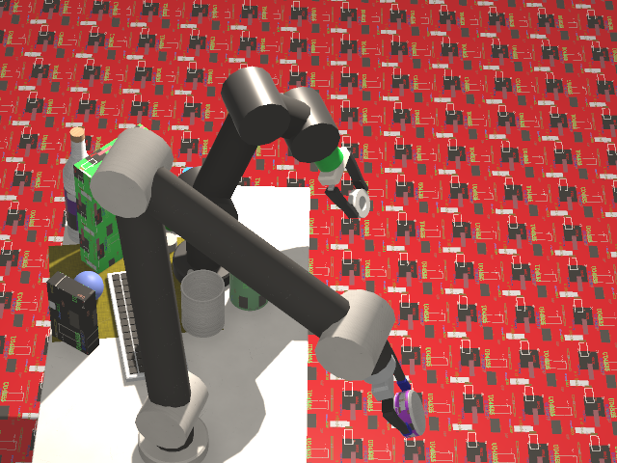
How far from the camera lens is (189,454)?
3.68 m

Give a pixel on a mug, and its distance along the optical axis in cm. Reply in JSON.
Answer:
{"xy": [202, 303], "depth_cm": 386.0}

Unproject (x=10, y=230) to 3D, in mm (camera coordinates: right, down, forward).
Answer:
(-820, -4, 5137)

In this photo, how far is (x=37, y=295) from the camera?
4971mm

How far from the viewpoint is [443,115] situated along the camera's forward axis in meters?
5.52

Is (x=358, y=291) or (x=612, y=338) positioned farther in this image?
(x=612, y=338)

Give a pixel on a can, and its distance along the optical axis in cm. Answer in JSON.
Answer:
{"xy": [411, 411], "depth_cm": 336.6}

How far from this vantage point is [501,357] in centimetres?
486.8

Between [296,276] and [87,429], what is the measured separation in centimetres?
78.4

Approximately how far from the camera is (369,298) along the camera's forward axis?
10.506ft

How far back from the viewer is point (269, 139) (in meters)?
3.78

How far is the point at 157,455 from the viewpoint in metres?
3.67

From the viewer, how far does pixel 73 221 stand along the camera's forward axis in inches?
160.28

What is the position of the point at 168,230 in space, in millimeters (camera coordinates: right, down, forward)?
(-310, -3, 4136)

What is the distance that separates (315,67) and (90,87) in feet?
2.23

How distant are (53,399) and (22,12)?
2263 millimetres

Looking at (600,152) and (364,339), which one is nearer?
(364,339)

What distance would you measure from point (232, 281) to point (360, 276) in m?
1.15

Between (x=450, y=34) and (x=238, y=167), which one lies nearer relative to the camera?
(x=238, y=167)
